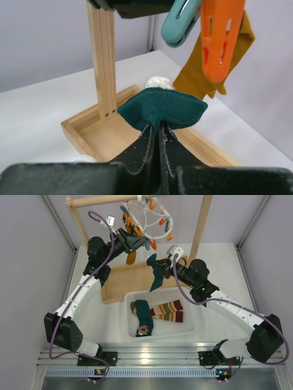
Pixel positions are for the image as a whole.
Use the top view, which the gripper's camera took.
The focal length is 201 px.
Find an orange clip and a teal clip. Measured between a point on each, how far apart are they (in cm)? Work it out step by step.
Orange clip: pixel (223, 32), depth ≈ 12.0 cm
Teal clip: pixel (183, 18), depth ≈ 12.2 cm
Difference across the image ≈ 2.5 cm
Depth difference = 12.2 - 12.0 = 0.2 cm
Distance = sqrt(difference across the image^2 + depth difference^2) = sqrt(2.5^2 + 0.2^2) = 2.5 cm
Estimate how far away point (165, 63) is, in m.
0.811
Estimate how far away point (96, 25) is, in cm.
36.7
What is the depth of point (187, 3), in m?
0.122
